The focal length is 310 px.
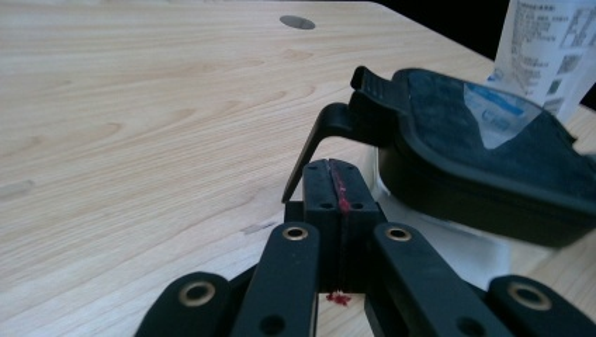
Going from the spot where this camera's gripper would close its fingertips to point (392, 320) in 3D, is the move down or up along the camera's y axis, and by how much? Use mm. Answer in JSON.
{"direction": "down", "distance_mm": 25}

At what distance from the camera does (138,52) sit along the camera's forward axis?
272 millimetres

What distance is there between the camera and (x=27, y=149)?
172 mm

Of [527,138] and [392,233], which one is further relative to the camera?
[527,138]

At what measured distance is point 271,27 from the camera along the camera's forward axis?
1.246 ft

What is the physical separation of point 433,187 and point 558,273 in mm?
158

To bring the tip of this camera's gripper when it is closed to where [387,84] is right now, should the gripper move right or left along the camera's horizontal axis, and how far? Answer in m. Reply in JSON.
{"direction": "right", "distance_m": 0.025}

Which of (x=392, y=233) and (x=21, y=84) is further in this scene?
(x=21, y=84)

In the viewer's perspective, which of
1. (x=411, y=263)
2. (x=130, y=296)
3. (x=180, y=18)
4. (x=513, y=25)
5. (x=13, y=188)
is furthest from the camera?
(x=180, y=18)

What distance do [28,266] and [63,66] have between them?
174 millimetres

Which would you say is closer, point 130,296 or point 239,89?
point 130,296

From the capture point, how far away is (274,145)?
217 millimetres

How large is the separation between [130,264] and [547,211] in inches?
6.32

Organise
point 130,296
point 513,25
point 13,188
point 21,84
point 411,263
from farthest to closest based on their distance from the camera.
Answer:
point 513,25 > point 21,84 > point 13,188 > point 130,296 > point 411,263

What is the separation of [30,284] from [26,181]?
6.1 centimetres

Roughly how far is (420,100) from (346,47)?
294mm

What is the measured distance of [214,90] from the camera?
25.2 centimetres

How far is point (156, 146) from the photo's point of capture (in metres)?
0.193

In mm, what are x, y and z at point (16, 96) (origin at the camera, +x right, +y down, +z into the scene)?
(-187, -48, 201)

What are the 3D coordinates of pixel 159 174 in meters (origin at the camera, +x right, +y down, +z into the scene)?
(-0.081, 0.003, 0.177)

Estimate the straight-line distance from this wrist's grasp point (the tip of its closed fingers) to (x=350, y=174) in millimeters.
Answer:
14

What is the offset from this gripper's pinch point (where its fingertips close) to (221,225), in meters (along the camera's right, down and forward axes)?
(-0.050, 0.023, 0.048)

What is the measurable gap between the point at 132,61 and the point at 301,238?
0.261 metres

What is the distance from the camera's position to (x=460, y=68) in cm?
41.1

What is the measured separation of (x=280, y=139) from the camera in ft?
0.732

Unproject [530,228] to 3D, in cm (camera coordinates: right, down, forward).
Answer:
(7.2, 1.8, 9.4)

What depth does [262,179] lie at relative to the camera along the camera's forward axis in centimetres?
19.1
